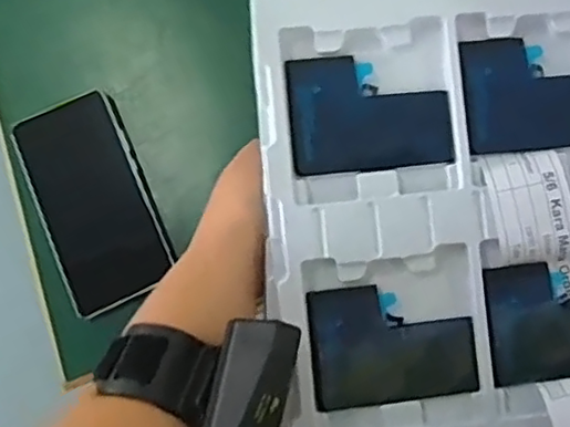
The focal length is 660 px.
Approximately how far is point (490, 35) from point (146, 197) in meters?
0.299

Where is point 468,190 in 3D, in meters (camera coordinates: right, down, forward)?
(0.104, -0.013, 0.362)

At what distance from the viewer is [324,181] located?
0.379 metres

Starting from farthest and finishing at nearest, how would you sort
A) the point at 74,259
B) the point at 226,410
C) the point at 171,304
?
the point at 74,259 > the point at 171,304 > the point at 226,410

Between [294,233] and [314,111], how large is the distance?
69 millimetres

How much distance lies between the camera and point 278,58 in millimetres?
372

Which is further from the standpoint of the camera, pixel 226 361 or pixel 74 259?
pixel 74 259

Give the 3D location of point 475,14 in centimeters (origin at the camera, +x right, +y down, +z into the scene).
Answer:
(10.9, -11.5, 35.9)

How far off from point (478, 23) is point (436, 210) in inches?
4.38

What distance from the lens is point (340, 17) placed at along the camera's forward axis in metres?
0.366

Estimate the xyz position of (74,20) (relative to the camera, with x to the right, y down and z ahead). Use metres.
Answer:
(-0.182, -0.176, 0.625)

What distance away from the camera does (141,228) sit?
0.534 metres

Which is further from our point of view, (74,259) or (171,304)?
(74,259)

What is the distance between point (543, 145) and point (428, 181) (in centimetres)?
7.2

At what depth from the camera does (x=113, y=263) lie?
53.4 centimetres

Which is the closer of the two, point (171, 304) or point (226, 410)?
point (226, 410)

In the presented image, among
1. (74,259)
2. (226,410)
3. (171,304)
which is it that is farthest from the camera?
(74,259)

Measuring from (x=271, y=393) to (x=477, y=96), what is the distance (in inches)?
7.57

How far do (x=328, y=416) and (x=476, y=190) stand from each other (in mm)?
150

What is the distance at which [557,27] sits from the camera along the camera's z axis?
359 mm

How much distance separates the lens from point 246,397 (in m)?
0.324

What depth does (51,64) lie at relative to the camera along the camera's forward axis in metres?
0.608

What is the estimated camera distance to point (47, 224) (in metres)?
0.549
